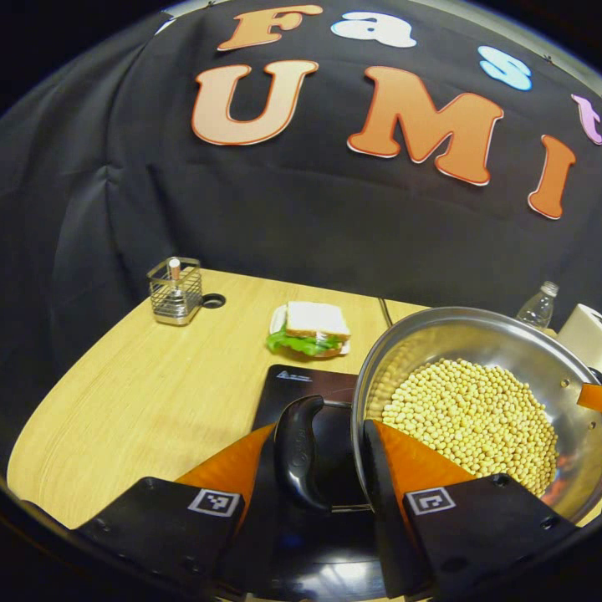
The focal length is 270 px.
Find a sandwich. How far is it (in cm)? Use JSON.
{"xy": [313, 333], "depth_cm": 43.5}
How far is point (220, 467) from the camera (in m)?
0.088
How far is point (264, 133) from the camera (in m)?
0.501
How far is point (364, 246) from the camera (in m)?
0.651
